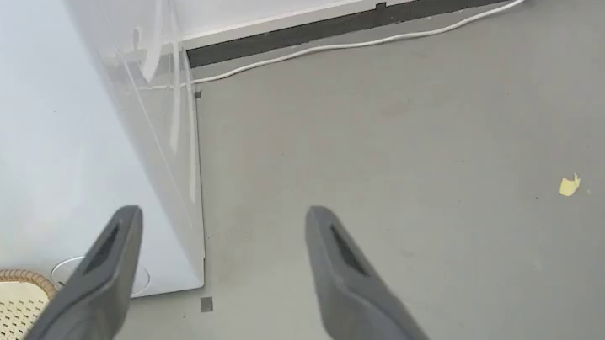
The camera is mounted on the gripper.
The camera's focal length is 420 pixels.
**What's the range from the camera to pixel [286, 224]? Report lengths in meters.**
0.606

**distance camera the yellow scrap at [569, 184]
Report lengths in meters.**
0.637

**Pixel [377, 25] is how far from the camera? Report lengths in meters.**
0.887

**Is pixel [393, 327] nearer than 0.05 metres to the camera or not?**
No.

**For my depth test, please say which of pixel [131, 65] and pixel [333, 13] is the farther object.**
pixel [333, 13]

**What's the camera's distance to pixel [398, 99]? Report lengths in meters.**
0.763

